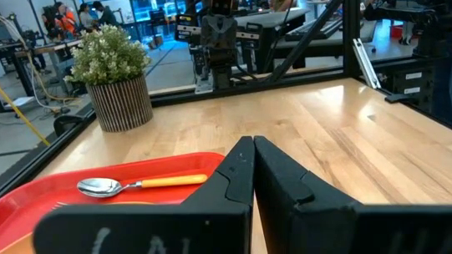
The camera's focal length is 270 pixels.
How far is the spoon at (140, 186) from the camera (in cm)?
39.9
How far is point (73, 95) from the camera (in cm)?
451.6
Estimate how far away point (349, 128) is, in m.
0.498
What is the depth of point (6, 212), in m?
0.389
